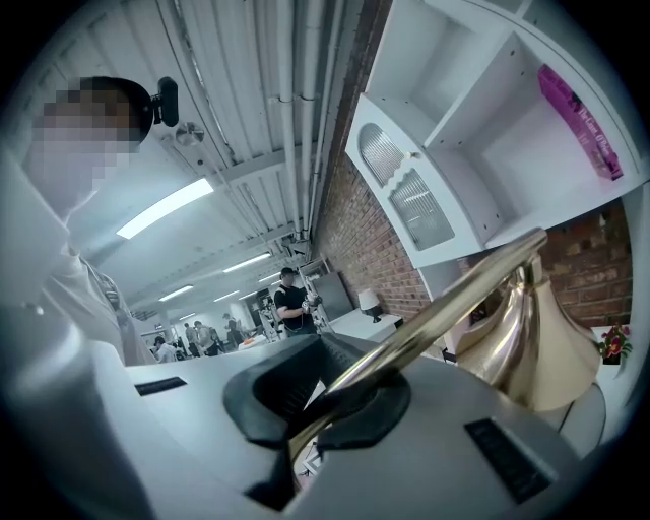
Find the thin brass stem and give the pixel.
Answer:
[457, 306]

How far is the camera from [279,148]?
5.084 ft

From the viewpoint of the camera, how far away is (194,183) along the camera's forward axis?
0.999 metres

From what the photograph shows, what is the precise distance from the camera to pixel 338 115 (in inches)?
40.04

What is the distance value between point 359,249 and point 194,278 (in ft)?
11.748

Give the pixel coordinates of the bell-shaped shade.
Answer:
(538, 346)

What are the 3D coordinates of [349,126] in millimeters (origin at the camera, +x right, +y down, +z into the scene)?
(222, -1020, 976)

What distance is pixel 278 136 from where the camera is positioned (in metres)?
1.382

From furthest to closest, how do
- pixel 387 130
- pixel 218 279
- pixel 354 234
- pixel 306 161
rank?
pixel 218 279 > pixel 354 234 > pixel 306 161 > pixel 387 130

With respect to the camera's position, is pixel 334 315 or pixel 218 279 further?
pixel 218 279

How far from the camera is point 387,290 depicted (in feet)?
4.811

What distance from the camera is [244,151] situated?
1.369 metres

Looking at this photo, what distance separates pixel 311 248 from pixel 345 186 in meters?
2.365

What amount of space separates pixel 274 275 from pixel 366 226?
266.5 centimetres

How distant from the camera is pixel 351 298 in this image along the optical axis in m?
2.704

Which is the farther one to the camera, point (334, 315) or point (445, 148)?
point (334, 315)

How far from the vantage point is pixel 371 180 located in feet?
2.002

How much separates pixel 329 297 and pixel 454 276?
220.6cm

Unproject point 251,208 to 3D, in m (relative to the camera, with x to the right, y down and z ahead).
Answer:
(-1.153, -0.797, 2.340)
